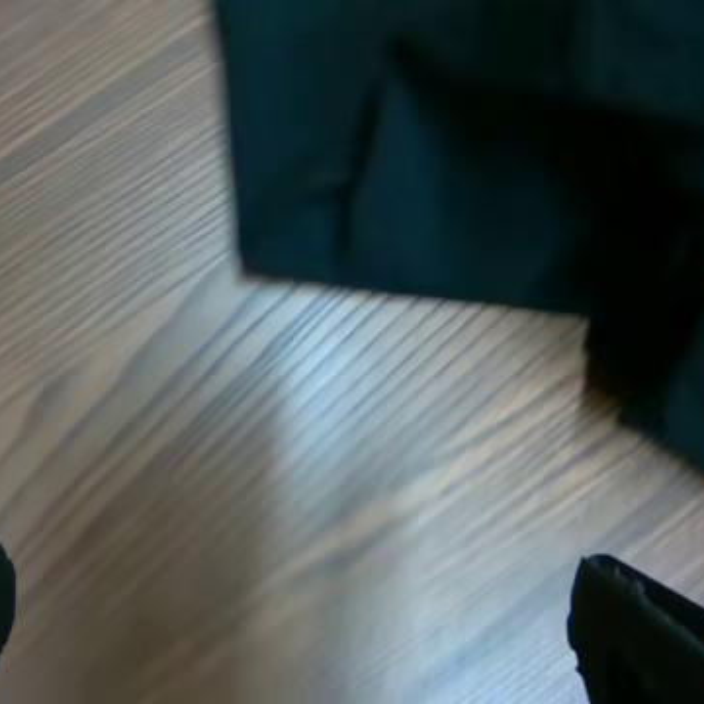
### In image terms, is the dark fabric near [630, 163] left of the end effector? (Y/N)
N

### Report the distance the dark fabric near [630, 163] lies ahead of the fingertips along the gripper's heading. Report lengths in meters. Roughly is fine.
That'd be 0.22 m.

